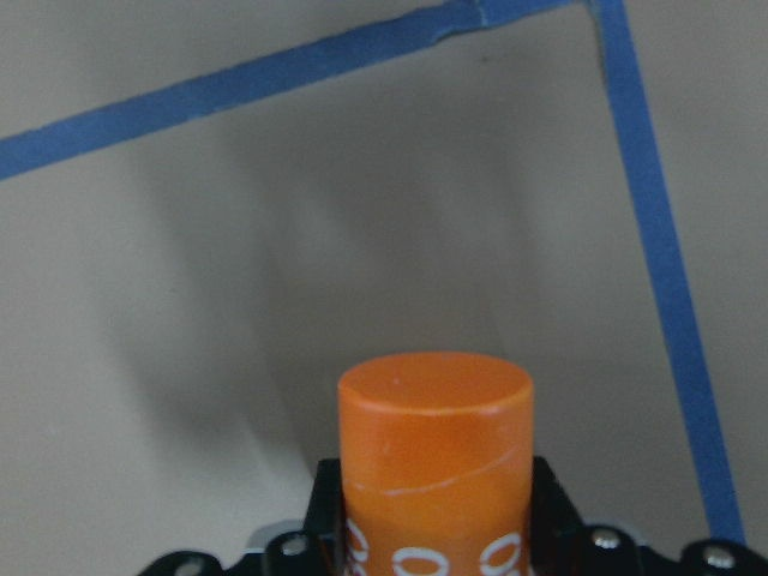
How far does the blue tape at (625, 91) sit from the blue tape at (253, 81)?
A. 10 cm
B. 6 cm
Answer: A.
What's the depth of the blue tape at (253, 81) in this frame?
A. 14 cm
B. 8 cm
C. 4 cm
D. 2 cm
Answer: A.
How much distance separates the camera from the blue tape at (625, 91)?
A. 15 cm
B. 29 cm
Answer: A.
